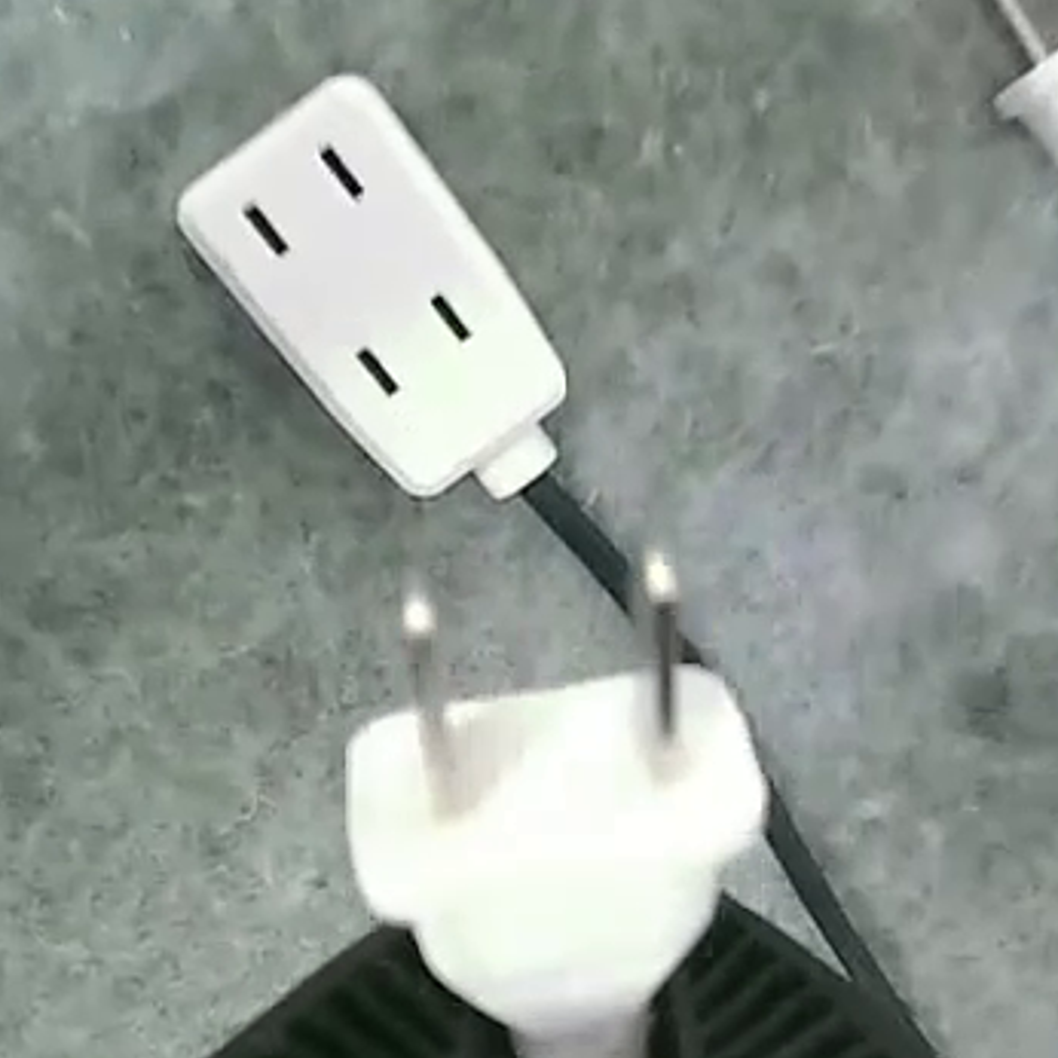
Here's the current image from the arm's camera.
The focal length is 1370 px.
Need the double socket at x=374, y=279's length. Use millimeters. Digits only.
54

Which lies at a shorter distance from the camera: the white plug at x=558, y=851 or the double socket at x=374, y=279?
white plug

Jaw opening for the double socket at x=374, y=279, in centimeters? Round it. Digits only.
3

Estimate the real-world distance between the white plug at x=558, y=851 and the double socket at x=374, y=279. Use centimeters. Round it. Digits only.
10

